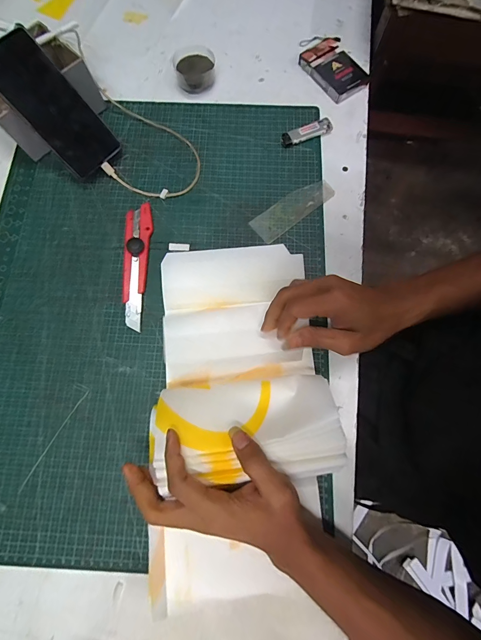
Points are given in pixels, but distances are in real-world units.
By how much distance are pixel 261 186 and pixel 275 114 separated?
128 mm

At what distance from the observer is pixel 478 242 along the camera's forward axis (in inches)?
43.46

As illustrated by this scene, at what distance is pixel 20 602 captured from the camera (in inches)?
13.96

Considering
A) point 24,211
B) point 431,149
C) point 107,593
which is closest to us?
point 107,593

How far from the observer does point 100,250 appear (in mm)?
405

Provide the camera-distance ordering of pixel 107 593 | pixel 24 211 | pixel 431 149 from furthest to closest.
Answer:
pixel 431 149
pixel 24 211
pixel 107 593

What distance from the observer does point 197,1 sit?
18.80 inches

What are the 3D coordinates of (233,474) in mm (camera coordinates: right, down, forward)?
(-6, 135, 307)

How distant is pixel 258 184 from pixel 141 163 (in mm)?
172

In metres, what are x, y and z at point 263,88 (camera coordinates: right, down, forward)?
(0.037, -0.370, 0.451)

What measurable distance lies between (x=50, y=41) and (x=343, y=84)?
418mm

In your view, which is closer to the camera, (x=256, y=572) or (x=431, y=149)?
(x=256, y=572)

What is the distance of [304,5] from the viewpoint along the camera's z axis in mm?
473

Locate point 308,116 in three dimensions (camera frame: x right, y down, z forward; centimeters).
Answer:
(10.4, -31.1, 43.7)

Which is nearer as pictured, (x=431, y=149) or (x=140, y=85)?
(x=140, y=85)

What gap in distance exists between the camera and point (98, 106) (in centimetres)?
43.8

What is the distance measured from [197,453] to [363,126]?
483 millimetres

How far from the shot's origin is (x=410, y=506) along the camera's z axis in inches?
17.33

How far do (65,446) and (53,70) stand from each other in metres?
0.44

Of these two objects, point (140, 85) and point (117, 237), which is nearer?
point (117, 237)

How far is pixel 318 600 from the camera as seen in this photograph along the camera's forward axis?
0.33 metres

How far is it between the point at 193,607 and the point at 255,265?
34.8 centimetres

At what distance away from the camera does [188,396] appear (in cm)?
33.5
